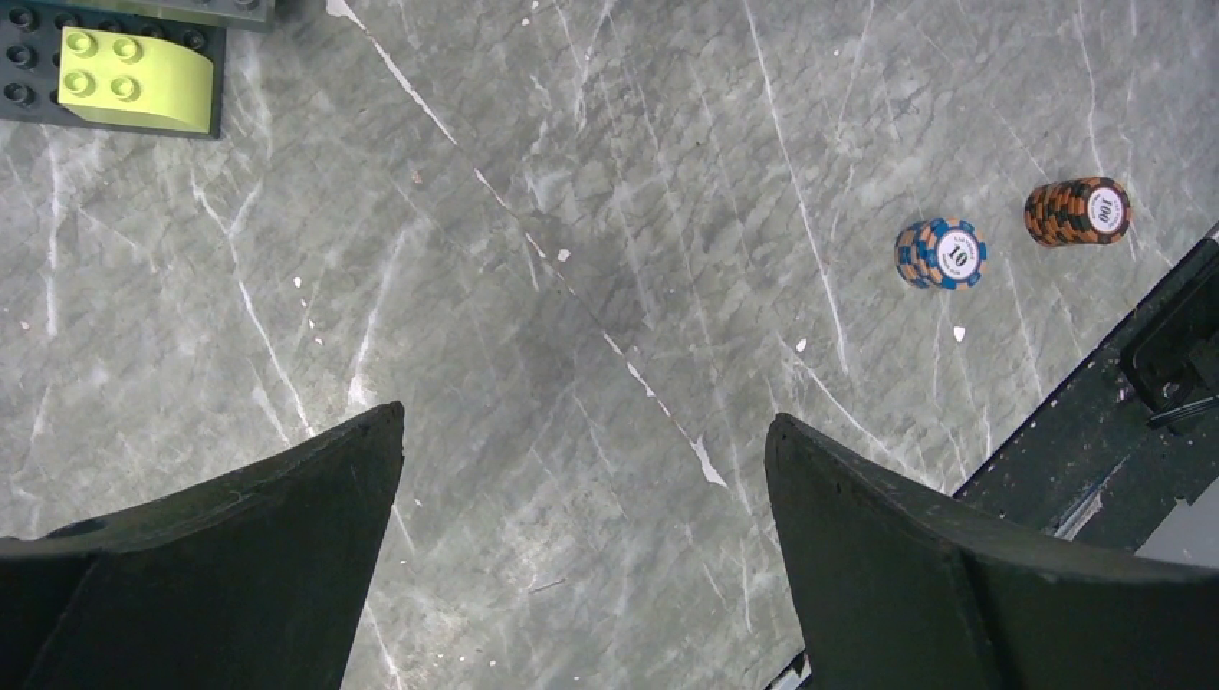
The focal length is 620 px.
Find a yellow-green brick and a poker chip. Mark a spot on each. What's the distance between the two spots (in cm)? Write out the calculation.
Yellow-green brick: at (132, 78), depth ≈ 25.1 cm
Poker chip: at (937, 247), depth ≈ 34.5 cm
Offset in the image plane ≈ 38.3 cm
Depth offset = 34.5 − 25.1 = 9.4 cm
Total distance = √(offset in the image plane² + depth offset²) = √(38.3² + 9.4²) = 39.4 cm
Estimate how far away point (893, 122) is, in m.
0.366
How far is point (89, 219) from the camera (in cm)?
27.3
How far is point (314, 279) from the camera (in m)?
0.294
